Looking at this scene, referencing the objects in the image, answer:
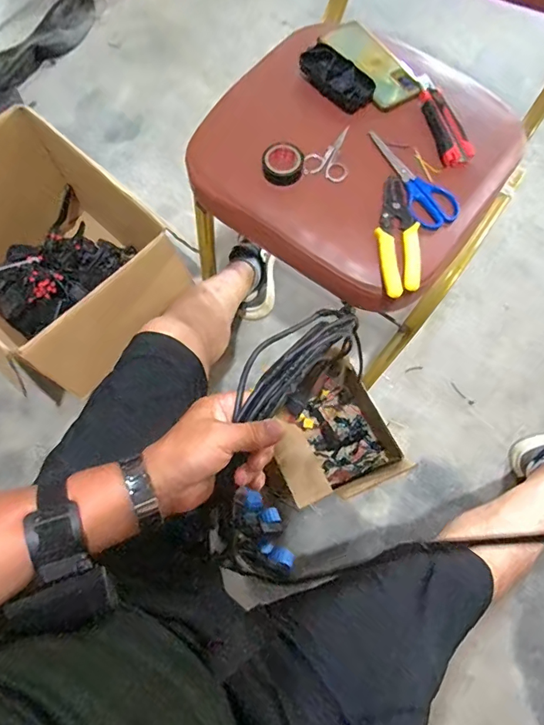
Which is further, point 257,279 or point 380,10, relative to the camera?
point 380,10

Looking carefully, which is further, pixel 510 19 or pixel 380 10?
pixel 380 10

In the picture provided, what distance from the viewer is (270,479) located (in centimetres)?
85.5

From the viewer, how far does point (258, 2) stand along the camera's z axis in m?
1.220

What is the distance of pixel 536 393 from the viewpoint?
93.6 cm

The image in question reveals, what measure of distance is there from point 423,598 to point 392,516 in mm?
325

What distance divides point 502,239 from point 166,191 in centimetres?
83.0

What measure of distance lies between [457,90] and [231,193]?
356mm

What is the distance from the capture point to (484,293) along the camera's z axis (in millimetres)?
1011

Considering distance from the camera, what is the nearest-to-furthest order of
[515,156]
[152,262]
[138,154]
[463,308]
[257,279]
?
[515,156] → [152,262] → [257,279] → [463,308] → [138,154]

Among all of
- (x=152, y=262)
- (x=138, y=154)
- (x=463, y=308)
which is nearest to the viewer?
(x=152, y=262)

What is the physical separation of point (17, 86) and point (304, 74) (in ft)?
3.199

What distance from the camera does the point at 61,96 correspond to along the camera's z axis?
117.3 centimetres

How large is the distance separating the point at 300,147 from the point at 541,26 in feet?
3.187

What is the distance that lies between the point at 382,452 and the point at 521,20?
3.701ft

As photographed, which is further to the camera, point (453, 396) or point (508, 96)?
point (508, 96)

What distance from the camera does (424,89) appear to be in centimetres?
59.5

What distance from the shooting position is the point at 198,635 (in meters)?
0.402

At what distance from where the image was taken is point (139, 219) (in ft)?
3.770

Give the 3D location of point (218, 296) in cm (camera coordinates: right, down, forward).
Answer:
(-9.2, -11.2, 75.0)

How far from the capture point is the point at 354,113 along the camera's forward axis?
1.932 feet

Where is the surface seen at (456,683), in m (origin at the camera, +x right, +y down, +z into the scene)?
(0.332, 0.576, 0.785)

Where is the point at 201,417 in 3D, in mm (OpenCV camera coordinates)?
(-58, 46, 363)
